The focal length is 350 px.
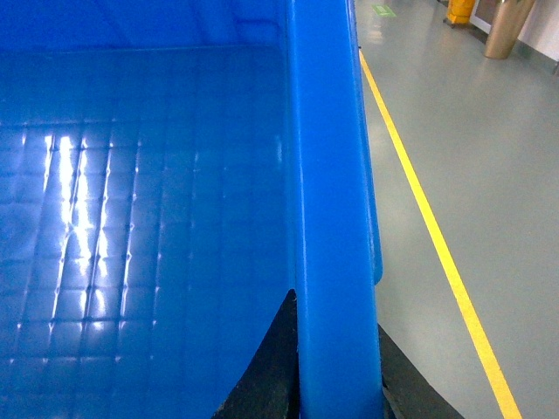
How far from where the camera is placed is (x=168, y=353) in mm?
215

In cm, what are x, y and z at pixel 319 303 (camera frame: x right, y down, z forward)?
(0.7, 1.7, 7.0)

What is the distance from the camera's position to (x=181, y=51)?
0.905ft

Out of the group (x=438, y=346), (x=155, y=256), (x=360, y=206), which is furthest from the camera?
(x=438, y=346)

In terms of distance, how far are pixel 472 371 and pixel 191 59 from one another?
1.290m

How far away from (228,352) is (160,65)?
0.219 m

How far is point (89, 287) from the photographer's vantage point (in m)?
0.230

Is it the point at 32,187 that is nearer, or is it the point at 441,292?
the point at 32,187

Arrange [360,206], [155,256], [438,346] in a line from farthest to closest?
1. [438,346]
2. [155,256]
3. [360,206]

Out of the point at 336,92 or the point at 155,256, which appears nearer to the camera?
the point at 336,92

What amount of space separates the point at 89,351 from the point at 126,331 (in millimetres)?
25

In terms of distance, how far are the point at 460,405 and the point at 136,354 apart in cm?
118.4

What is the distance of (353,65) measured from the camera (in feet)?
0.279

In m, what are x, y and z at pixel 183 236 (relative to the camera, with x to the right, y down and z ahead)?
(-0.068, 0.014, 0.237)

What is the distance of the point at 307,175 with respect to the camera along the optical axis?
3.00 inches

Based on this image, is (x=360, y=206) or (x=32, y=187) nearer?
(x=360, y=206)

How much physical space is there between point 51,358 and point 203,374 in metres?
0.098

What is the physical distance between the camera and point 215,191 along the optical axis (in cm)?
24.5

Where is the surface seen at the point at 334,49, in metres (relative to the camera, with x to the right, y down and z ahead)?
(0.012, -0.041, 0.086)

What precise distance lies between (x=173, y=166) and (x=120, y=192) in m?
0.042

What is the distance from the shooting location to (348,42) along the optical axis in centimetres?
8.7

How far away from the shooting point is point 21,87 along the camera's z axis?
275mm

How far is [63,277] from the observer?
23.4 cm
